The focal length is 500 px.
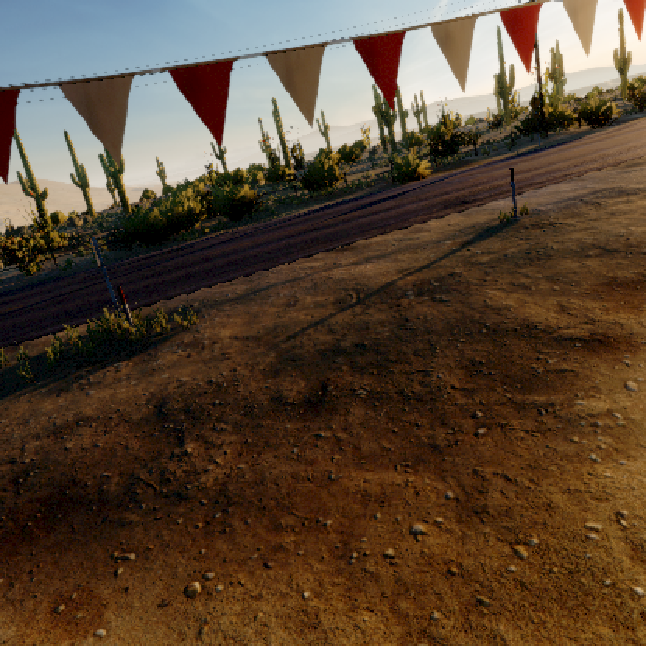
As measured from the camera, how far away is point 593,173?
14.1 m

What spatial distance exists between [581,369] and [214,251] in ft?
40.1

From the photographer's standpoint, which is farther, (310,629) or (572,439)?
(572,439)

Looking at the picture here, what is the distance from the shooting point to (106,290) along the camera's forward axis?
1320 centimetres

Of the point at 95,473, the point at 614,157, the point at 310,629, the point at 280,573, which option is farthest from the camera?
the point at 614,157

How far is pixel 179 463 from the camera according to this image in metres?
4.95

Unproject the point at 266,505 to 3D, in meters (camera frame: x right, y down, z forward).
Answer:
(-0.46, 1.47, 4.22)

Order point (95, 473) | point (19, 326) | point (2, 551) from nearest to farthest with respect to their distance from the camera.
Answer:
point (2, 551), point (95, 473), point (19, 326)

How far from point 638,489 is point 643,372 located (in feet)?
5.46

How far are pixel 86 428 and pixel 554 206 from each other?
1038 cm

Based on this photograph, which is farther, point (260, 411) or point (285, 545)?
point (260, 411)

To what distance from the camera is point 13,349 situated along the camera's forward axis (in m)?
9.80

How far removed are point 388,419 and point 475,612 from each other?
6.93ft

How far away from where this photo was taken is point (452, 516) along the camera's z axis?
12.2 ft

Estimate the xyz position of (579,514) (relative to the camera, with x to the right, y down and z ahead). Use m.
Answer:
(1.75, 1.29, 3.49)

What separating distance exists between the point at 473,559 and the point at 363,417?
1.94 m

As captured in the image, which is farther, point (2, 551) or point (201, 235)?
point (201, 235)

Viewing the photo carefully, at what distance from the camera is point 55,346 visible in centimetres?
861

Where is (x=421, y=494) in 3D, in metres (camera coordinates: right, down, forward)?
(0.76, 1.30, 3.97)

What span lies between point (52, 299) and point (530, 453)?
13221 mm

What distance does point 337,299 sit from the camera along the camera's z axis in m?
8.46

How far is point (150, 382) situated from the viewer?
273 inches

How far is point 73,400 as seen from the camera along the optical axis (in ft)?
22.6
